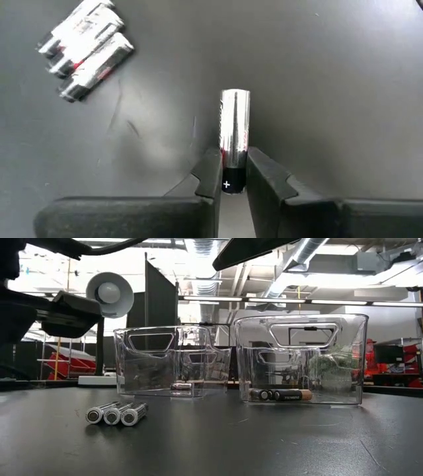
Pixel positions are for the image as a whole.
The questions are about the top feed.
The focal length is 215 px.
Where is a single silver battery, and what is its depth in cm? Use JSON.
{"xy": [235, 133], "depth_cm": 9.9}
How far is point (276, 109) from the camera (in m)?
0.113
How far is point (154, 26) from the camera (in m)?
0.113
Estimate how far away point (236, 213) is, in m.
0.112
